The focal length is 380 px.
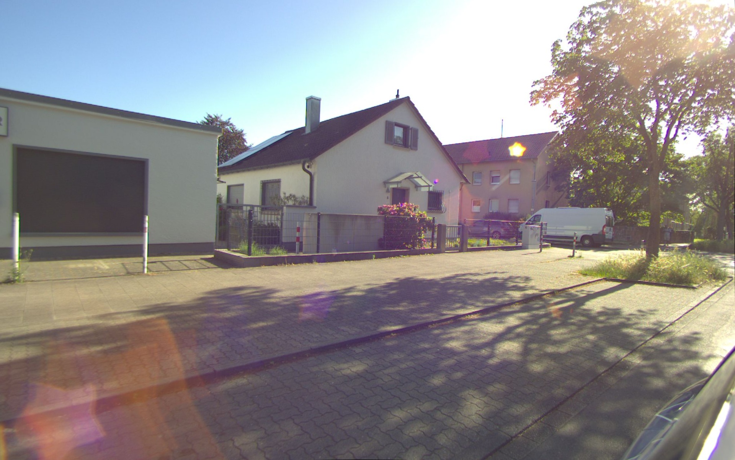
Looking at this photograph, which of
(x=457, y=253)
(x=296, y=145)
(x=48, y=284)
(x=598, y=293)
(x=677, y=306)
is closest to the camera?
(x=48, y=284)

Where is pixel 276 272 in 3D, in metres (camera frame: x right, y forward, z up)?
(-1.87, 8.22, -0.98)

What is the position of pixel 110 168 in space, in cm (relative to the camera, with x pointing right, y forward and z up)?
(-630, 950, 136)

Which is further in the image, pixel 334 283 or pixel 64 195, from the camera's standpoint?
pixel 64 195

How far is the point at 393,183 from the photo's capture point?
52.2ft

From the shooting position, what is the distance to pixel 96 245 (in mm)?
9323

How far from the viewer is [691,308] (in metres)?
6.87

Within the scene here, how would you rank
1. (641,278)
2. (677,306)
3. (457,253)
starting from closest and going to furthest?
(677,306)
(641,278)
(457,253)

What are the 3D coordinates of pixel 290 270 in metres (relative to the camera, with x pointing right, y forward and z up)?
(-1.63, 8.63, -0.98)

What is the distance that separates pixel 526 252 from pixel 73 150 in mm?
14830

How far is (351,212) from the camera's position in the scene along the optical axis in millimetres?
14524

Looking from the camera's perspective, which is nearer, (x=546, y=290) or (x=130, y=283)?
(x=130, y=283)

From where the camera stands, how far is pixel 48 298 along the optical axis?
5390 mm

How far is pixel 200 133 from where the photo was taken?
425 inches

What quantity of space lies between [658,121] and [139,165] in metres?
16.4

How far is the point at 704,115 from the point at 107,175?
55.1 ft

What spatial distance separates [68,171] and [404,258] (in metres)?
8.83

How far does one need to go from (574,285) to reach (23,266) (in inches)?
451

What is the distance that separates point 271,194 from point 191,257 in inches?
179

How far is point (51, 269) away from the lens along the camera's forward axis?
24.1 ft

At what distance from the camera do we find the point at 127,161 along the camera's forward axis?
9708mm

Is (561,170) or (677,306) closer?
(677,306)

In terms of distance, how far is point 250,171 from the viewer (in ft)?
57.8
